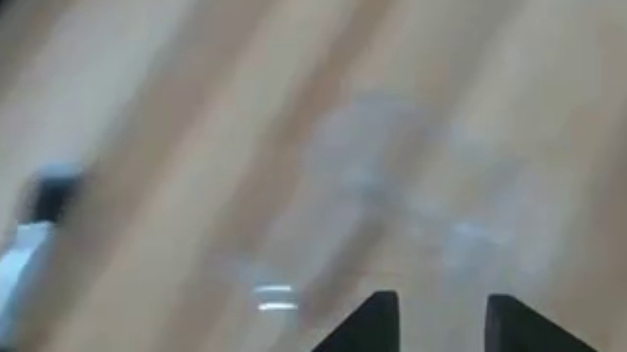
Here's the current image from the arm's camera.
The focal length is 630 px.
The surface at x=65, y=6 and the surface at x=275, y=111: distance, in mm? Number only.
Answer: 97
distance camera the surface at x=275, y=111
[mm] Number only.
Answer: 251
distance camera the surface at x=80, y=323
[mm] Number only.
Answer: 238
